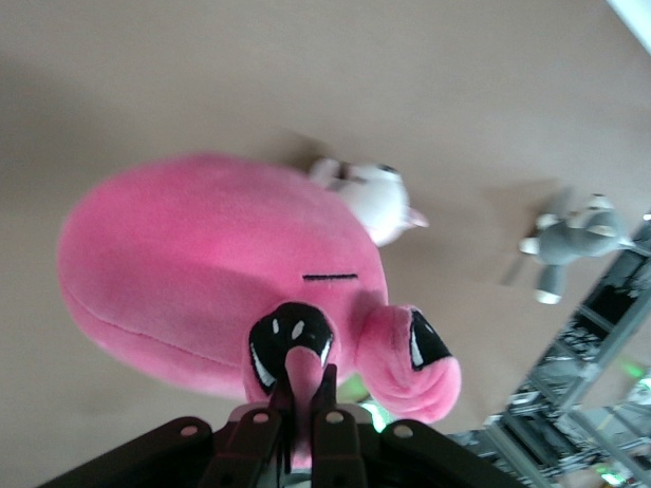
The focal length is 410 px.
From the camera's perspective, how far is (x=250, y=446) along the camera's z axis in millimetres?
102

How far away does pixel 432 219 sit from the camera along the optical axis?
803 millimetres

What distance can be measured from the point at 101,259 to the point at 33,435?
639 mm

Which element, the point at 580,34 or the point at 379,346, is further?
the point at 580,34

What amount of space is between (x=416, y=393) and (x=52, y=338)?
1.900 ft

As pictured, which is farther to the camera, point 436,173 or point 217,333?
point 436,173

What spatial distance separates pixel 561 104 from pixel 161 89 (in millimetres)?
745

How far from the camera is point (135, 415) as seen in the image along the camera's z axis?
0.713 m

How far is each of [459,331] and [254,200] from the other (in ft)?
3.173

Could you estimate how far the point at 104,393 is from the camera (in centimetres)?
65.9

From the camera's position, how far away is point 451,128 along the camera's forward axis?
2.329 feet

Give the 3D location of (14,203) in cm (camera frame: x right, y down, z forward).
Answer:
(-36.1, -4.7, 47.7)

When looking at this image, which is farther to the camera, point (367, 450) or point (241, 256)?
point (241, 256)

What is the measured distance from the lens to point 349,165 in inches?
24.98

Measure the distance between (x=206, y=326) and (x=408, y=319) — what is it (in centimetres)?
9.4

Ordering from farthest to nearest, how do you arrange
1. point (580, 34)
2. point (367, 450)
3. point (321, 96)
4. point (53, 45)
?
point (580, 34) → point (321, 96) → point (53, 45) → point (367, 450)

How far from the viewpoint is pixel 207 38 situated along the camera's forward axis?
0.480 metres

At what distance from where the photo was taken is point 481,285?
3.272ft

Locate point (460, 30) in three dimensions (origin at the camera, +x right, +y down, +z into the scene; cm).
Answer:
(20.6, -32.8, 62.2)

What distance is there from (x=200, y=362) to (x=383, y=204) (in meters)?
0.370

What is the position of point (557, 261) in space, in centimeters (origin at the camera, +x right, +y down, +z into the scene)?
(54.4, 4.1, 94.5)

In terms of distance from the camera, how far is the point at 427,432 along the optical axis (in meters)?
0.109

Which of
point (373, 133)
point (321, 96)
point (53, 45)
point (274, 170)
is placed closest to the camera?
point (274, 170)
